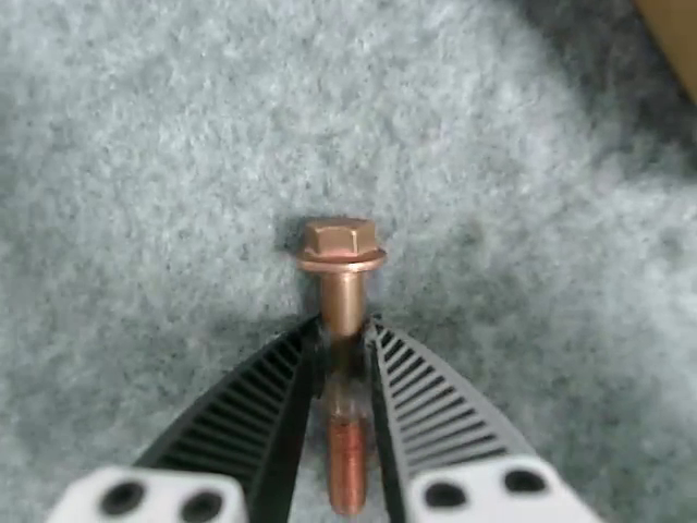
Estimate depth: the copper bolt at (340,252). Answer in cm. Approximately 11 cm
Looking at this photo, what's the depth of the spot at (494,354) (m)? Approximately 0.12 m
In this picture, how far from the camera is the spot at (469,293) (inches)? Approximately 5 in
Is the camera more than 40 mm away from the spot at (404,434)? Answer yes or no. Yes
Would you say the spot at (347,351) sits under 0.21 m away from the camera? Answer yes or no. Yes
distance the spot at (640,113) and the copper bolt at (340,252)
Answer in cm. Approximately 7 cm
